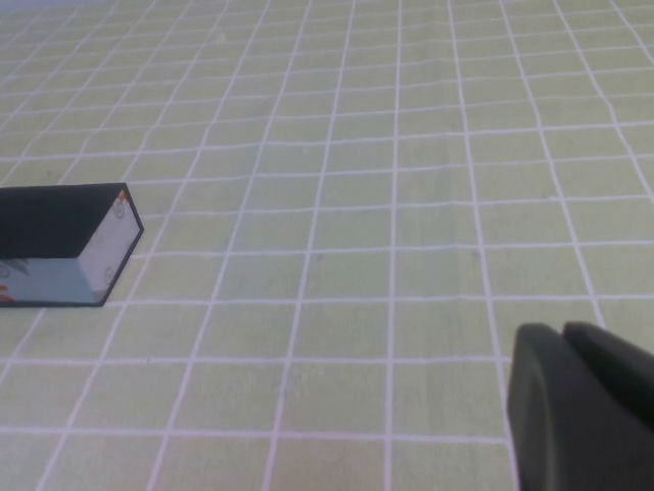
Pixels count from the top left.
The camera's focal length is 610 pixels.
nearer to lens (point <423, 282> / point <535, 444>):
Point <535, 444>.
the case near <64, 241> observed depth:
329 millimeters.
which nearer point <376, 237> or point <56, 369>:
Point <56, 369>.
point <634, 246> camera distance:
330 millimeters.
